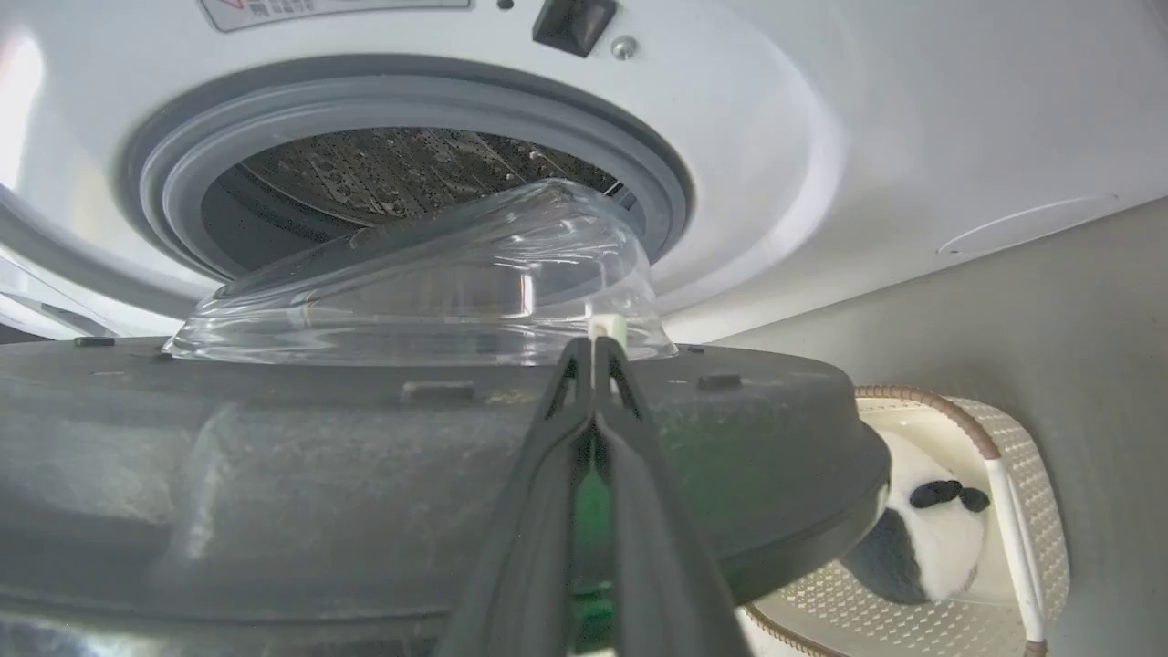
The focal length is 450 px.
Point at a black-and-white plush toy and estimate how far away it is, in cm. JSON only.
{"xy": [914, 557], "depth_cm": 37.2}
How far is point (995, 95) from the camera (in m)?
0.161
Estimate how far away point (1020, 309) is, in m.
0.403
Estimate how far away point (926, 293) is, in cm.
47.1
